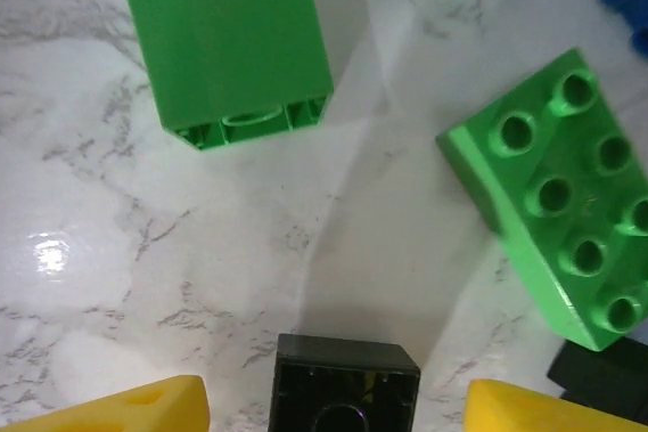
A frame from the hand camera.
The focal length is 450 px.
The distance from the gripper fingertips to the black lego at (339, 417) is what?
7mm

